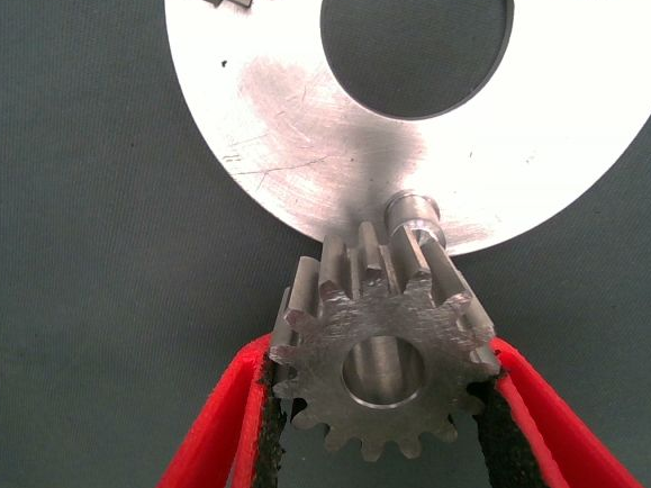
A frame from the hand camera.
**Question:** How far does the camera sit from pixel (382, 332)?
A. 74 millimetres
B. 159 millimetres
C. 109 millimetres
D. 51 millimetres
**Answer:** A. 74 millimetres

**Question:** Identify the one closer to the camera: pixel (209, 10) or pixel (600, 446).
A. pixel (209, 10)
B. pixel (600, 446)
**Answer:** B. pixel (600, 446)

**Question:** What's the camera's distance to pixel (386, 157)?
A. 129 millimetres
B. 269 millimetres
**Answer:** A. 129 millimetres

**Question:** Which of pixel (396, 51) or pixel (1, 104) is the shorter distance from the camera?
A. pixel (396, 51)
B. pixel (1, 104)
**Answer:** A. pixel (396, 51)

**Question:** How much distance separates the camera from pixel (36, 30)?
A. 39 millimetres
B. 136 millimetres
C. 72 millimetres
**Answer:** B. 136 millimetres

**Question:** Distance, pixel (600, 446) to pixel (382, 332)?
A. 7 millimetres
B. 36 millimetres
C. 13 millimetres
D. 21 millimetres
**Answer:** B. 36 millimetres

